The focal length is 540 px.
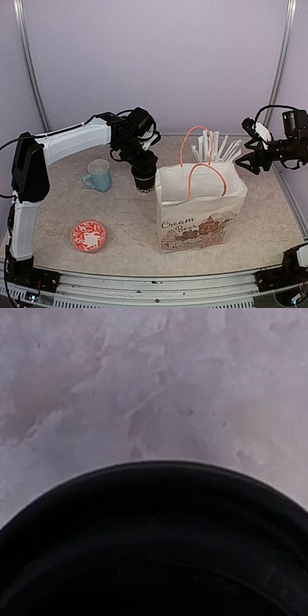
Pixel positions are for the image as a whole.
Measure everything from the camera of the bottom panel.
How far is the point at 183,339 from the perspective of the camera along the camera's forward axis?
0.204 metres

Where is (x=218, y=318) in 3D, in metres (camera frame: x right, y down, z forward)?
(0.025, -0.055, 0.202)

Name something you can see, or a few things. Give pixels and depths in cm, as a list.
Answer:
- round lid (166, 554): 9.6 cm

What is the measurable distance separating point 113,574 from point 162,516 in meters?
0.014

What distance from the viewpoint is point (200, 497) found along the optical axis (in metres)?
0.107

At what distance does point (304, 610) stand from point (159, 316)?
139mm

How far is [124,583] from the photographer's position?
98 mm

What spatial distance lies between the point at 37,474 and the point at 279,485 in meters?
0.095

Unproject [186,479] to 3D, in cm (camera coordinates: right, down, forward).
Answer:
(0.6, 0.3, 10.7)

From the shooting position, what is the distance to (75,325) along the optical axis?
0.671 feet

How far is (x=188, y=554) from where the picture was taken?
0.096 m

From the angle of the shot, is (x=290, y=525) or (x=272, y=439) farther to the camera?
(x=272, y=439)

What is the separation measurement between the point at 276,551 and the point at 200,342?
0.392 ft

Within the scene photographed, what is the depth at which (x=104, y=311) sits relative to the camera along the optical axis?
20.4cm

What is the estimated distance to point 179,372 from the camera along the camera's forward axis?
205 millimetres

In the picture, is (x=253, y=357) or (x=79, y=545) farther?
(x=253, y=357)

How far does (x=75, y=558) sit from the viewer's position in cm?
9.5
